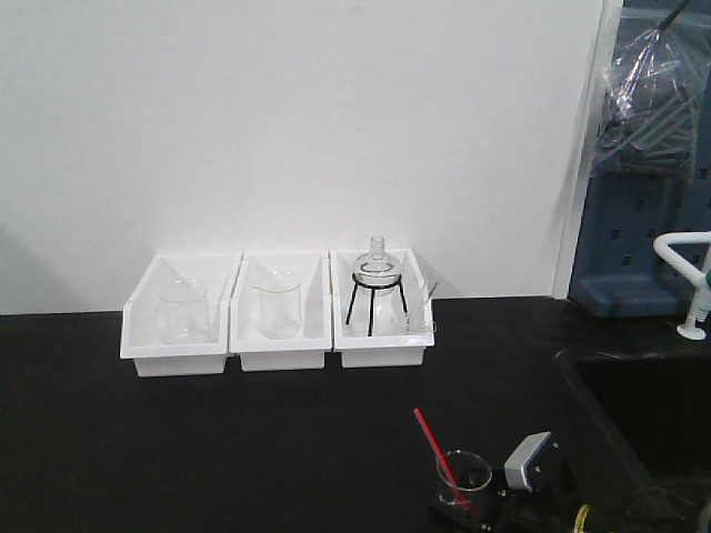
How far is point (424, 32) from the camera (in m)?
0.876
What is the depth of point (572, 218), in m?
1.017
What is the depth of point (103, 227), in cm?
98.1
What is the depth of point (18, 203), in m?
0.937
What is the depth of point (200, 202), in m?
0.963
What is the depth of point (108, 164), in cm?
93.2
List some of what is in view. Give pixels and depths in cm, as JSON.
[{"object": "clear round-bottom flask", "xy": [376, 273], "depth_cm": 90.2}, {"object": "white lab faucet", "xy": [691, 330], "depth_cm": 94.2}, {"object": "clear plastic bag", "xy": [650, 117], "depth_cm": 87.7}, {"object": "blue pegboard drying rack", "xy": [620, 272], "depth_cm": 105.7}, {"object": "black wire flask stand", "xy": [371, 304], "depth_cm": 103.2}]
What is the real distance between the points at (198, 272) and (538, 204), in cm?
63.9
